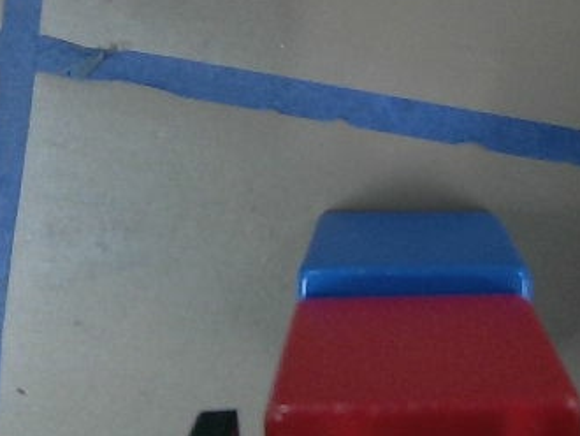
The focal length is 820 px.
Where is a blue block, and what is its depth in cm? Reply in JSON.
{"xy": [415, 255], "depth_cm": 18.1}
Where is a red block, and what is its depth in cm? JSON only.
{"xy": [422, 426], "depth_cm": 12.9}
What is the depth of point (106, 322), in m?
0.225
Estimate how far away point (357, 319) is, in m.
0.162
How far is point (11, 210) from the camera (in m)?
0.221
